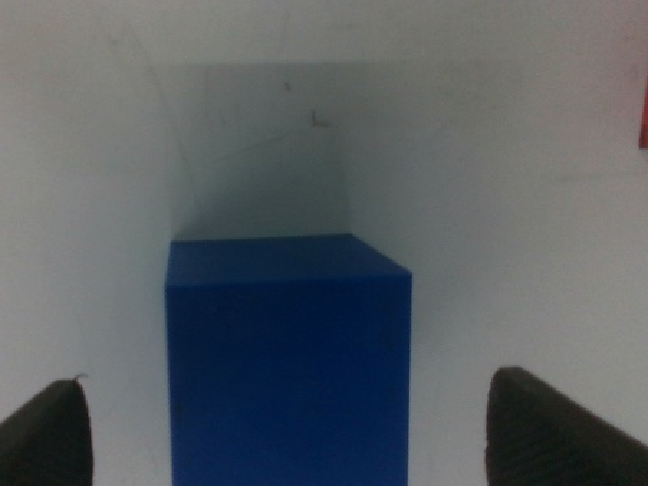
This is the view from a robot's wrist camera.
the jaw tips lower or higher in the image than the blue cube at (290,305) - lower
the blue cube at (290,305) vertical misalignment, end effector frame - up by 0.6 inches
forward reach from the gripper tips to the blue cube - 0.7 inches
